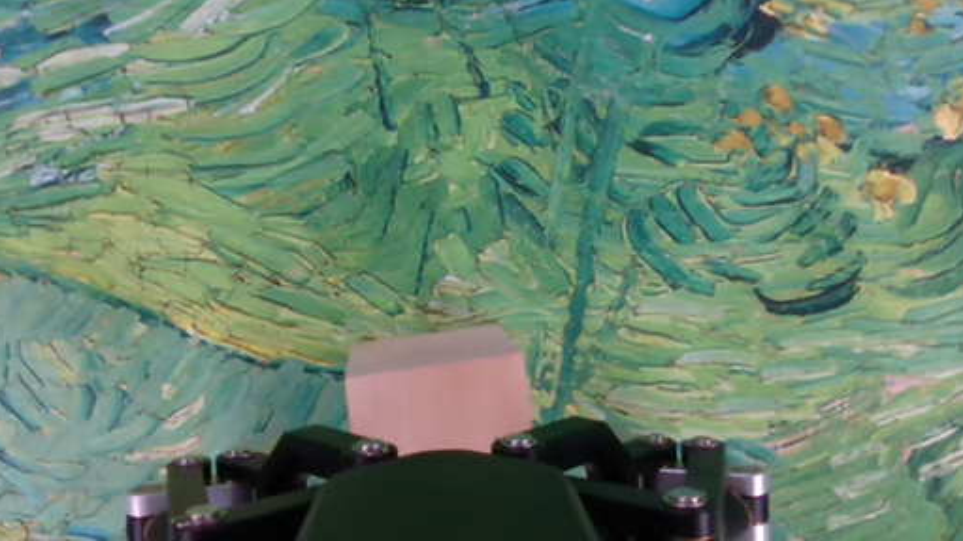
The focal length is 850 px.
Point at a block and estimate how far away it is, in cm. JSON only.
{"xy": [436, 383], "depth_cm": 27.6}
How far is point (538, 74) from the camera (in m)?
0.332
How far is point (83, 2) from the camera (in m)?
0.318
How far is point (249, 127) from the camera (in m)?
0.325
